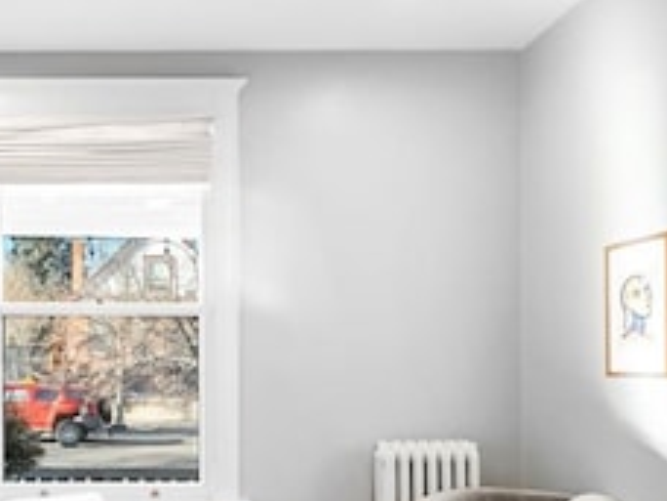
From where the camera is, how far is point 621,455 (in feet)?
11.1

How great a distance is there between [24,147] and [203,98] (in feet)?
2.74

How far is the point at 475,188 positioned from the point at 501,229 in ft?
0.73

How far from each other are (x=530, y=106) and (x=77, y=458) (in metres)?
2.59

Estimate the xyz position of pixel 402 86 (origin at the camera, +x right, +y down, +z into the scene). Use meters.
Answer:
(0.27, -0.72, 4.27)

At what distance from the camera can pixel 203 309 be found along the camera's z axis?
4040mm

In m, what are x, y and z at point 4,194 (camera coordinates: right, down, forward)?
(-1.52, -0.26, 3.93)

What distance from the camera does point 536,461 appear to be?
404 centimetres

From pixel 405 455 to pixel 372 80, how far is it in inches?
66.4

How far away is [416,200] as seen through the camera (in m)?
4.24

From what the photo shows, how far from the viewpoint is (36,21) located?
3.56 metres

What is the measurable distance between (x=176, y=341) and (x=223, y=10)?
145 cm

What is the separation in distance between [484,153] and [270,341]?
4.26 feet

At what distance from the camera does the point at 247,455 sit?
3943mm

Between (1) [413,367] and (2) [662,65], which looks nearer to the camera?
(2) [662,65]

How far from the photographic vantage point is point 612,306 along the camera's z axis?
11.5 ft

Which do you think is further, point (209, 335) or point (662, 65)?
point (209, 335)

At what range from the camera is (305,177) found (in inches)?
163

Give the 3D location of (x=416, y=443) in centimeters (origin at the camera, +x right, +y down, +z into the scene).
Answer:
(35, 86, 397)

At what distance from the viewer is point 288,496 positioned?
395cm
